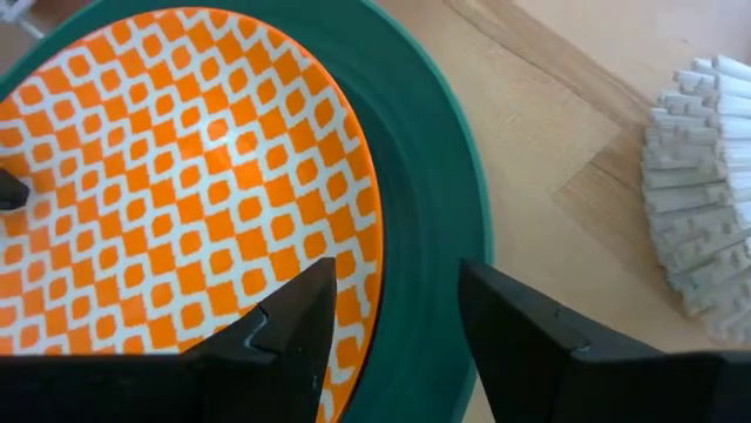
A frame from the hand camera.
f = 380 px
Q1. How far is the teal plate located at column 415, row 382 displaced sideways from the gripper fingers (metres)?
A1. right by 0.004

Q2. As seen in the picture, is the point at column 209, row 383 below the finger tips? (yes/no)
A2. Yes

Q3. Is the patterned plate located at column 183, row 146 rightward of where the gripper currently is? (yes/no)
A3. No

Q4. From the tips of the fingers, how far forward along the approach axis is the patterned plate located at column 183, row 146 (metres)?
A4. 0.076

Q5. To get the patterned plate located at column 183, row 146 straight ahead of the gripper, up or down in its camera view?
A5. up

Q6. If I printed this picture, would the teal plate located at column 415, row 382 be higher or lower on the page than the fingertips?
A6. Lower

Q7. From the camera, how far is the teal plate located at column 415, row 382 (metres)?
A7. 0.129

